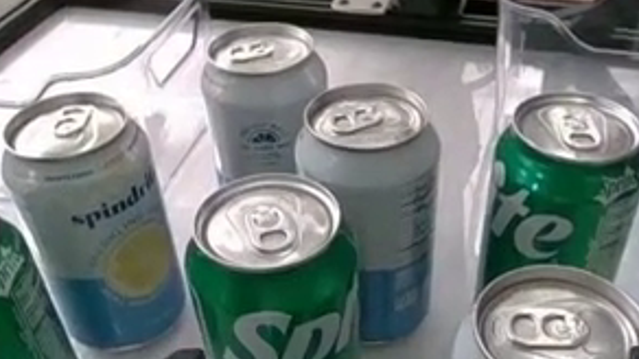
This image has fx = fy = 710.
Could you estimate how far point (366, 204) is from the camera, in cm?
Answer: 30.6 cm
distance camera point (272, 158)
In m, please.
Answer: 0.376 m
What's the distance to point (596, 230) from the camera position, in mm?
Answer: 296 mm
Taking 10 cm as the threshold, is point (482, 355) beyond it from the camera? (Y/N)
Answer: Y
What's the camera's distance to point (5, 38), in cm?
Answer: 68.3 cm
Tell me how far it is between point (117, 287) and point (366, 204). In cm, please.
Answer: 13.0 cm
